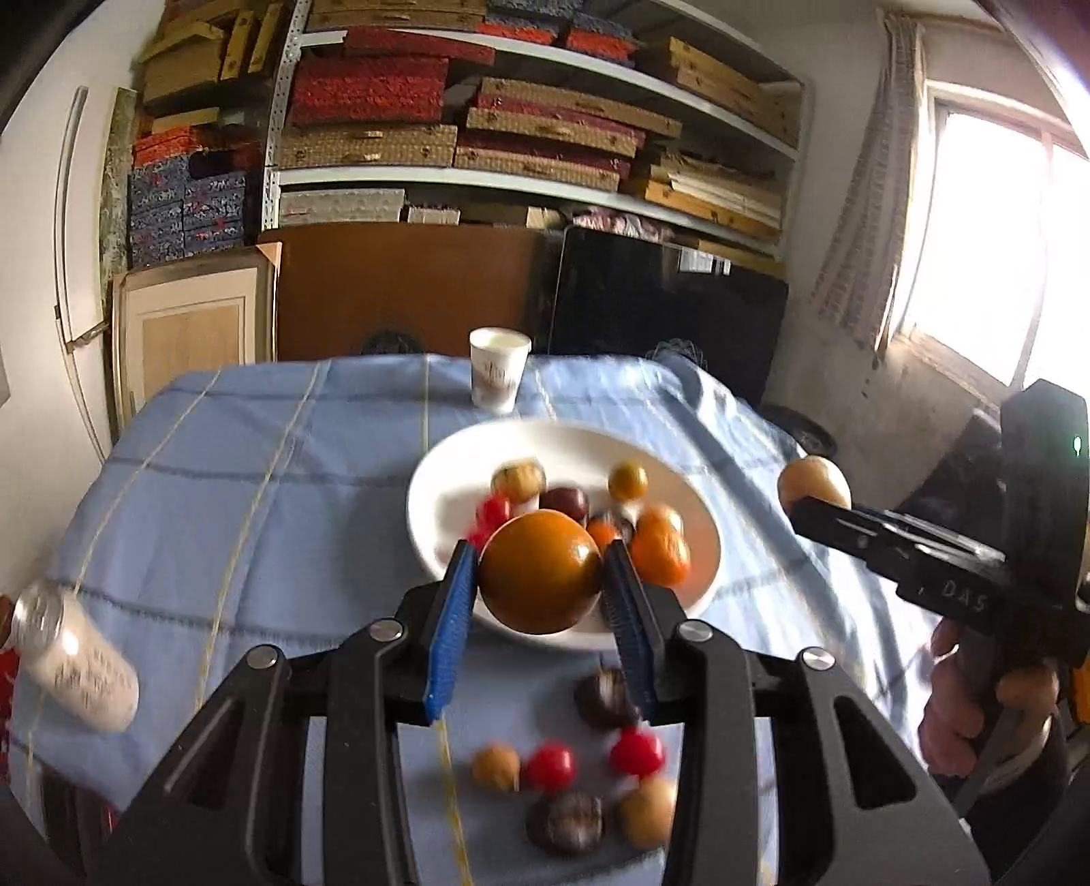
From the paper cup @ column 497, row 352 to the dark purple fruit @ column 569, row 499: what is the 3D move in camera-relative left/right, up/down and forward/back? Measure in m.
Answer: right 0.071, then down 0.149, then back 0.134
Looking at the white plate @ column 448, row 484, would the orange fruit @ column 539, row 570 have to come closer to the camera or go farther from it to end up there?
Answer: farther
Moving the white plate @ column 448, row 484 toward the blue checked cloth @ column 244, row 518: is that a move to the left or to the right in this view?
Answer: left
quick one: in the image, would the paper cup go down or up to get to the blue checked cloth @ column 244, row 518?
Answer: down
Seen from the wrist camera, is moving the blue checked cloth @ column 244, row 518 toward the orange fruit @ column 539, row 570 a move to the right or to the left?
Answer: right
